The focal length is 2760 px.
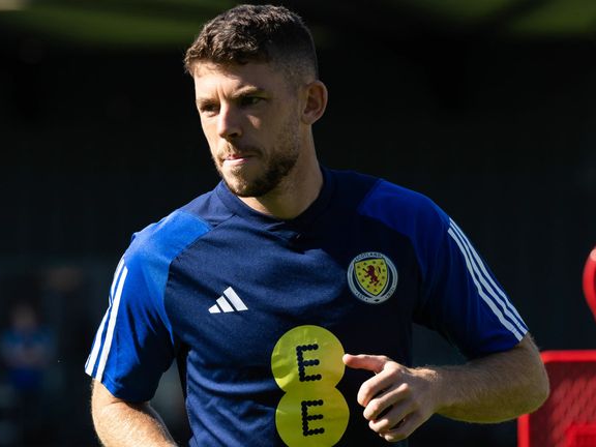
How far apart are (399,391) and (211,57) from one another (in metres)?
1.04

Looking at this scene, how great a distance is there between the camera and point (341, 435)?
22.4ft

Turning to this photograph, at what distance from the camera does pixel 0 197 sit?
38.1 meters

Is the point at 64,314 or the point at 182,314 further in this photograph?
the point at 64,314

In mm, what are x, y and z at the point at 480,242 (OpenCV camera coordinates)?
(2404, 252, 36296)

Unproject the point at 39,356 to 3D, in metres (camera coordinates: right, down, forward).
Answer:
(-3.42, 1.76, 36.45)

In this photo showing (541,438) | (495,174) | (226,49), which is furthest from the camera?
(495,174)

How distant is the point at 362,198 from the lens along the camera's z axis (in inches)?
283

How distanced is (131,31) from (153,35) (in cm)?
62

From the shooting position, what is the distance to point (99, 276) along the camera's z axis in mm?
37672

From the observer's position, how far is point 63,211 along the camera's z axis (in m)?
38.0

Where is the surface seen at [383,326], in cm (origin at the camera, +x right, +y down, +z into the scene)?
(21, 26, 692)

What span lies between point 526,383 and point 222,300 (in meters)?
0.81

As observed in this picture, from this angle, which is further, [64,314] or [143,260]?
[64,314]

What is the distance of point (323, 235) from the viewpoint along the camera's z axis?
7.04 metres

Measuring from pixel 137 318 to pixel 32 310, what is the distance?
100ft

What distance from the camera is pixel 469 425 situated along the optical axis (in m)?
34.5

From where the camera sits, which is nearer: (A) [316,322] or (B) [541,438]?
(A) [316,322]

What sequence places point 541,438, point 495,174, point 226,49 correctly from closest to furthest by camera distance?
1. point 226,49
2. point 541,438
3. point 495,174

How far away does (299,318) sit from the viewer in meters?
6.87

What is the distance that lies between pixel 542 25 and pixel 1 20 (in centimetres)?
672

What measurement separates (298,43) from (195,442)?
106cm

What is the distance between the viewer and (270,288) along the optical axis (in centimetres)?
696
